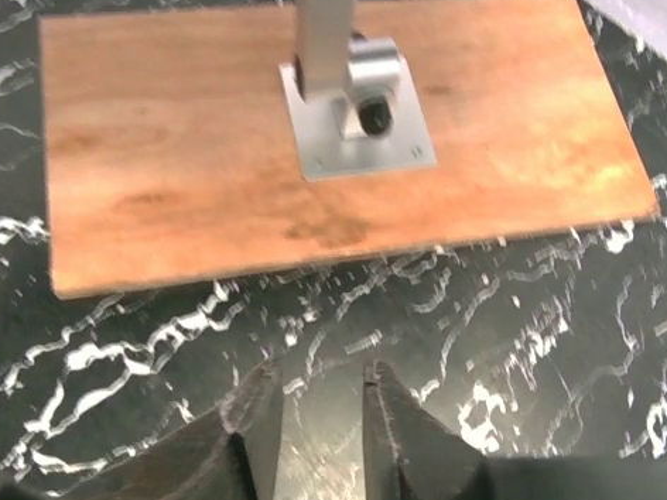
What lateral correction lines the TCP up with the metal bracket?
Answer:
Right 0.7 inches.
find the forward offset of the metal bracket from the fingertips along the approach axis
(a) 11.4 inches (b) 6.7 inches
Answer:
(a)
